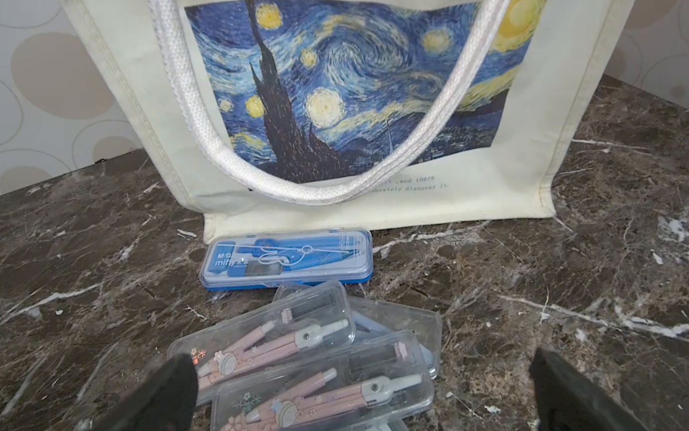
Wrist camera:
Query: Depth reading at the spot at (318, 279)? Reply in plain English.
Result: The spot at (318, 279) has a depth from the camera of 30.4 cm.
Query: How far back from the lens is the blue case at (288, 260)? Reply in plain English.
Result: The depth of the blue case at (288, 260) is 31.6 cm.
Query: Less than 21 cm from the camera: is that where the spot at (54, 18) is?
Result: no
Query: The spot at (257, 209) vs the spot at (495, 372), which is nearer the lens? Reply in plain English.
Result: In the depth comparison of the spot at (257, 209) and the spot at (495, 372), the closer one is the spot at (495, 372).
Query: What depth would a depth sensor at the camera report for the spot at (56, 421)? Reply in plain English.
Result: The spot at (56, 421) has a depth from the camera of 26.9 cm.
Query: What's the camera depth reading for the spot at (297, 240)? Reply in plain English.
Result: The spot at (297, 240) has a depth from the camera of 32.7 cm.
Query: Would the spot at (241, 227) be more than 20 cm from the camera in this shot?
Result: yes
